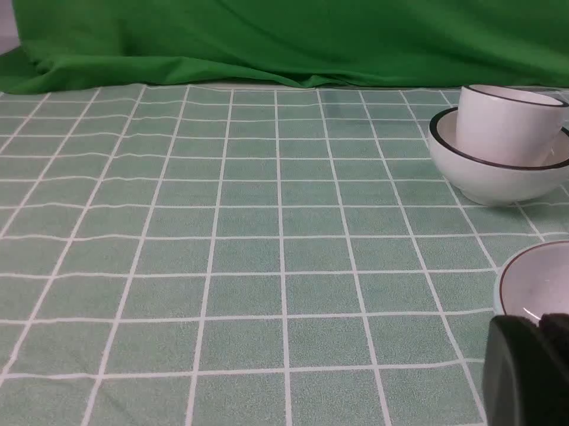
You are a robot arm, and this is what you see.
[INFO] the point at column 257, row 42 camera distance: 59.4cm
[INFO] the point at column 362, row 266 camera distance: 34.8cm
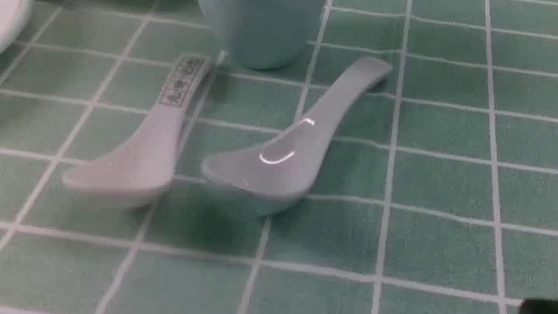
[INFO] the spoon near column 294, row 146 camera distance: 31.7cm
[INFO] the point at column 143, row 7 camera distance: 41.8cm
